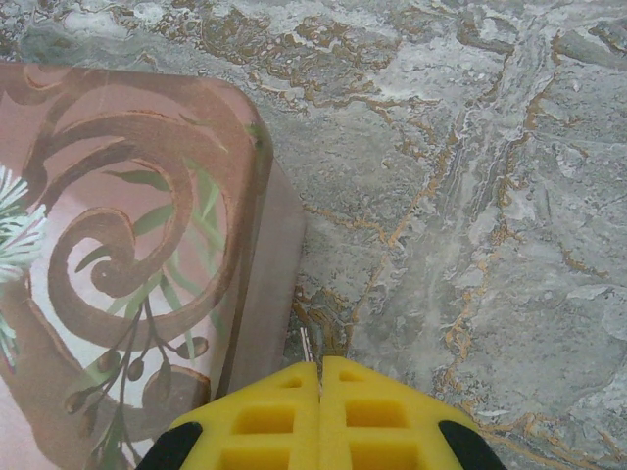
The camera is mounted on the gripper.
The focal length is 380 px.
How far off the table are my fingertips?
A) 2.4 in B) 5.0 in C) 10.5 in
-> A)
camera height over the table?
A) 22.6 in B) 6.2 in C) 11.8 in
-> B)
